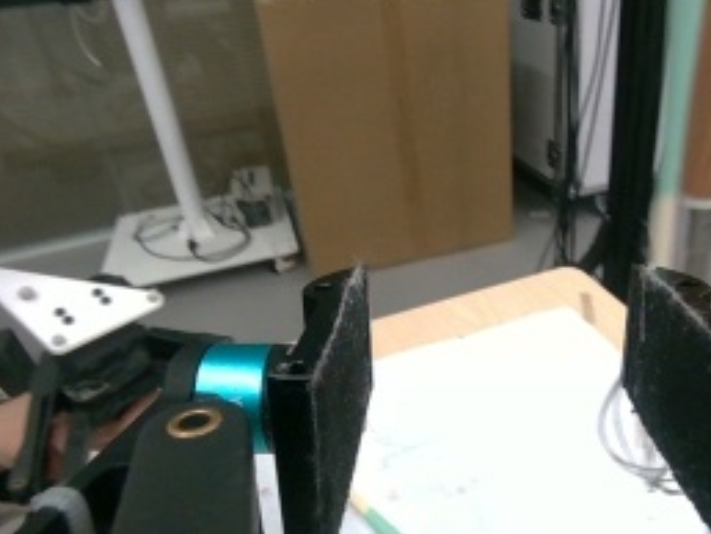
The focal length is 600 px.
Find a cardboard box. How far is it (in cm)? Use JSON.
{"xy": [384, 48], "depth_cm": 174.1}
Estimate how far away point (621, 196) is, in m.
1.44
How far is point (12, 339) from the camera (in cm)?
163.0
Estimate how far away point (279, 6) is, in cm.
160.4
